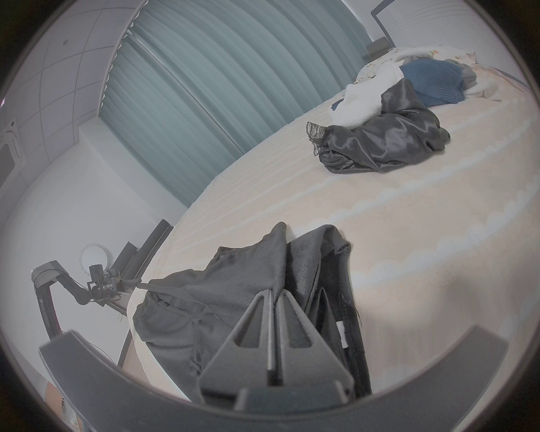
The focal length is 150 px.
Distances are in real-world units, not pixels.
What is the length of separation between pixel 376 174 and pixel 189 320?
13.22 inches

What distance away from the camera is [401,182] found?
0.13m

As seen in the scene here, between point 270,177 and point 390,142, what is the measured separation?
29.3 cm

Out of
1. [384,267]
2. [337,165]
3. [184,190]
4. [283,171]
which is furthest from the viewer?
[184,190]

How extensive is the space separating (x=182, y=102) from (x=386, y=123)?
189.4 centimetres

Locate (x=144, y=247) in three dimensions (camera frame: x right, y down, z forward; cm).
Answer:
(-181.3, 45.6, 169.1)

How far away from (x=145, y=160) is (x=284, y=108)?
2.20m

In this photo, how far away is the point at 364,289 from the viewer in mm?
95

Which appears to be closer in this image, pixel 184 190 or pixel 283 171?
pixel 283 171

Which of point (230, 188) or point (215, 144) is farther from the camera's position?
point (215, 144)

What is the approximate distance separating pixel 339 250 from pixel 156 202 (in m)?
2.73

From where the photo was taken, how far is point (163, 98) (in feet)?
3.76

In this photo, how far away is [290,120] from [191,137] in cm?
116.8

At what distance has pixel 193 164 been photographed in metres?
1.79

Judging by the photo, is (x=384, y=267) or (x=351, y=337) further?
(x=384, y=267)

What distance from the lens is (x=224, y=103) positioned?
1198mm

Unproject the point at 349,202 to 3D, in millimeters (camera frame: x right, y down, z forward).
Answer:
(96, -17, 162)

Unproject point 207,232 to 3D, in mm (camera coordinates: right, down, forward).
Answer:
(-190, 50, 426)

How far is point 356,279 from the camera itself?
10.4 centimetres

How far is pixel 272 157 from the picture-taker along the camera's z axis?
0.54 metres

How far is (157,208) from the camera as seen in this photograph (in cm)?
203.6

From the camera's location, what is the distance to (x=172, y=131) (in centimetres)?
145.0

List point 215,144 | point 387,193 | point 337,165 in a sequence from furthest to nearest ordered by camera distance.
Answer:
point 215,144
point 337,165
point 387,193
